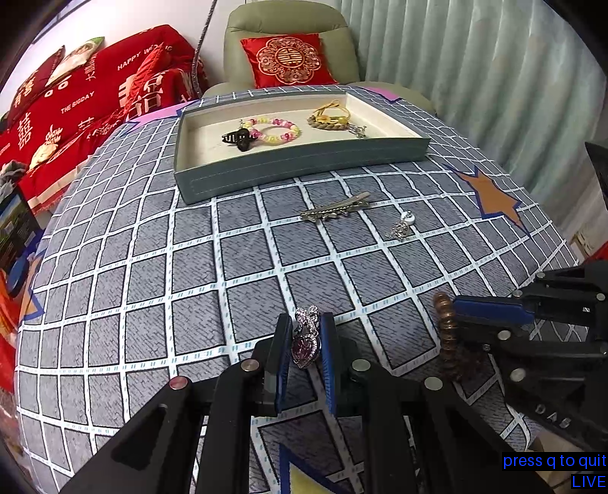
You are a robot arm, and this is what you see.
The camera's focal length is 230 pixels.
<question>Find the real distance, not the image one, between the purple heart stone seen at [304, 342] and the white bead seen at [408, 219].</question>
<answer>About 5.2 inches, straight-line.</answer>
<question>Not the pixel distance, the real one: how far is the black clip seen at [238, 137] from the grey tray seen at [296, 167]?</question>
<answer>About 3.6 inches apart.</answer>
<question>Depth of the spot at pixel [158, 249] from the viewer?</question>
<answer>6.2 inches.</answer>
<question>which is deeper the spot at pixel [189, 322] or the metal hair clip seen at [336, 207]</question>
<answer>The more distant is the metal hair clip seen at [336, 207].</answer>
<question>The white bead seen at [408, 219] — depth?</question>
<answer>Approximately 7.2 inches.</answer>
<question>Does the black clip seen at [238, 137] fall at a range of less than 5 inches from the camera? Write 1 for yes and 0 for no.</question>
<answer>0</answer>
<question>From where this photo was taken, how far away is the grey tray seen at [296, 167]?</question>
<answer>The grey tray seen at [296, 167] sits about 8.0 inches away.</answer>
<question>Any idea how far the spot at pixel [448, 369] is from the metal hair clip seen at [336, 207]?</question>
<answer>About 5.7 inches.</answer>
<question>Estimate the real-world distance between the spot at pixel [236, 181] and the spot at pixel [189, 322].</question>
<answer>Just about 4.9 inches.</answer>
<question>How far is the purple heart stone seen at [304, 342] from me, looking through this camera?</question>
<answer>4.7 inches.</answer>
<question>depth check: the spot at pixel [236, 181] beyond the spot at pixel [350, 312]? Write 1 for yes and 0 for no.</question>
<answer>1</answer>
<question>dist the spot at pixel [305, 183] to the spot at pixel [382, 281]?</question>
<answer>Approximately 4.5 inches.</answer>
